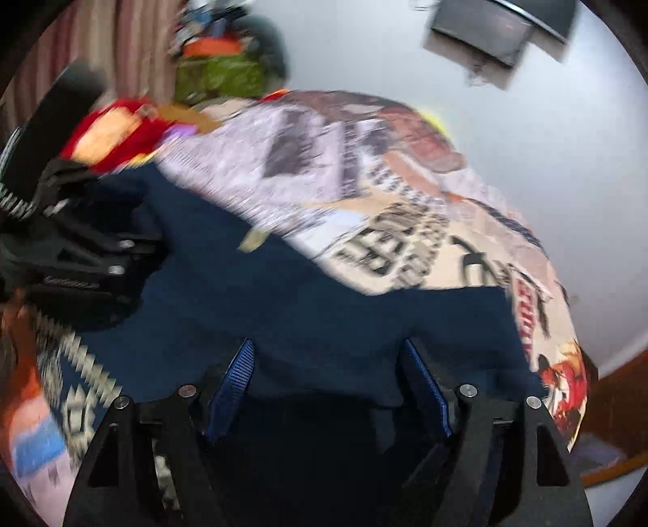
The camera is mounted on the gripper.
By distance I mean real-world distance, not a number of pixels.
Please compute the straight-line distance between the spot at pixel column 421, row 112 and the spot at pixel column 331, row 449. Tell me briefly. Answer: Just about 51.5 inches.
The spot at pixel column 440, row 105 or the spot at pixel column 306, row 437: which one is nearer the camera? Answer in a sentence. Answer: The spot at pixel column 306, row 437 is closer to the camera.
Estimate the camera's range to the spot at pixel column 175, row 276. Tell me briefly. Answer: 5.3 inches from the camera.
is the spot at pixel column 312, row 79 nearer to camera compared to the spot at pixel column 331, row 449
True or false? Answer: False.
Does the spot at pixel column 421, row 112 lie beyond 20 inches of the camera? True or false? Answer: True.
